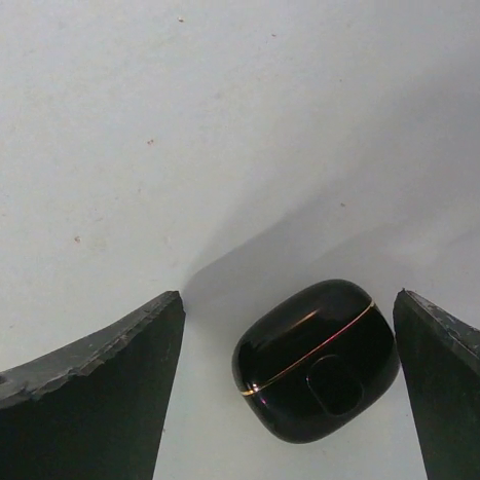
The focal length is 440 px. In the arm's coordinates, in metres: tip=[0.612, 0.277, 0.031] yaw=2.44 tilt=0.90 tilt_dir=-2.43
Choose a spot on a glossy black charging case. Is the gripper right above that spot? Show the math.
Glossy black charging case: pixel (314, 362)
Where the gripper would land: (287, 299)
Offset right in the picture: about 0.004 m
Offset up in the picture: about -0.017 m
Picture right, in the arm's axes = (cos(yaw), sin(yaw)) = (cos(2.44), sin(2.44)) = (-0.764, 0.645)
Picture up, in the arm's axes = (-sin(yaw), cos(yaw)) = (-0.645, -0.764)
Move = offset right * picture right + offset up * picture up = 0.004 * (-0.764, 0.645) + (-0.017) * (-0.645, -0.764) = (0.008, 0.016) m
New position = tip + move = (0.612, 0.277) + (0.008, 0.016) = (0.620, 0.293) m
Length of the move = sqrt(0.008^2 + 0.016^2) = 0.018 m
Lined up (within 0.02 m)? 0.018 < 0.02, so yes
